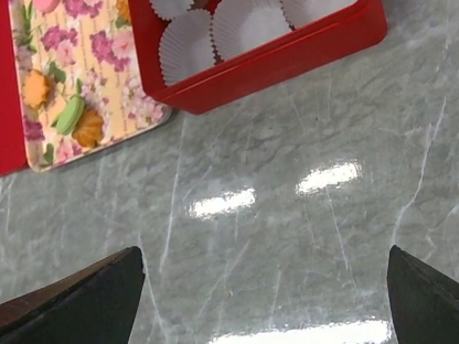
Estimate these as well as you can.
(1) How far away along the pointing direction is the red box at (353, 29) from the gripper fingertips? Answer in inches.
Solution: Around 8.6 inches.
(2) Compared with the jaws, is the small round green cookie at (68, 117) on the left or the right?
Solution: Left.
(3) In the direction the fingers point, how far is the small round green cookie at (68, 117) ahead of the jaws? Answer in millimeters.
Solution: Around 281 millimeters.
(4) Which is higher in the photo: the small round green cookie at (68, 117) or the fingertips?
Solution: The small round green cookie at (68, 117).
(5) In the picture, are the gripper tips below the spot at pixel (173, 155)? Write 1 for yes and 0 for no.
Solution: 1.
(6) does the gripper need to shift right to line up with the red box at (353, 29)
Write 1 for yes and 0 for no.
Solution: 1
